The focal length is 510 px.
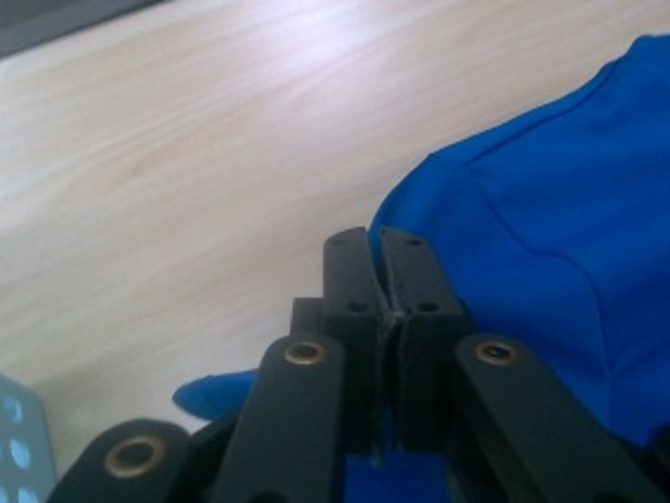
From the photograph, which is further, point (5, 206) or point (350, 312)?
point (5, 206)

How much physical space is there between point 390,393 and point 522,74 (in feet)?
0.698

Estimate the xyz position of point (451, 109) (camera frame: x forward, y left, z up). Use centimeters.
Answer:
(23.9, -5.4, 6.6)

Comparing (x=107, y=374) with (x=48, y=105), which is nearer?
(x=107, y=374)

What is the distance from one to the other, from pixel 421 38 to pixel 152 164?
0.490 feet

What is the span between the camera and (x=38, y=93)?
0.258m

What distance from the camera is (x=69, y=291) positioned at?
0.668ft

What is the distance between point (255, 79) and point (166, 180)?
71 millimetres

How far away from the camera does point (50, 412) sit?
18.1 cm

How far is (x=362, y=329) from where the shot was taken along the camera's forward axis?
0.079 m

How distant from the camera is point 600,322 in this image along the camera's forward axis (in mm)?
176

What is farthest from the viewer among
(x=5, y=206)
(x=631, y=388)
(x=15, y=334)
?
(x=5, y=206)

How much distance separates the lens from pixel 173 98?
251 mm

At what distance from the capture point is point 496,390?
6.5 centimetres

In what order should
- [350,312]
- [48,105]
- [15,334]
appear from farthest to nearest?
[48,105]
[15,334]
[350,312]

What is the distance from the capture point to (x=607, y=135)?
0.209 m

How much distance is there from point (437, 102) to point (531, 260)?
93 mm

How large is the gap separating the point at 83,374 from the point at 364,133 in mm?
153

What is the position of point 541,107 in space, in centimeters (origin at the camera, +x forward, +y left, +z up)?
(22.6, -9.1, 6.4)

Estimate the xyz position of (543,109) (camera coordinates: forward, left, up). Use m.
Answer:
(0.218, -0.089, 0.061)

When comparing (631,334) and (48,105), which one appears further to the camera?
(48,105)

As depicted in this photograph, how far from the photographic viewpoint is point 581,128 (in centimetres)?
21.1

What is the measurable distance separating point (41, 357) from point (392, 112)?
0.593 ft
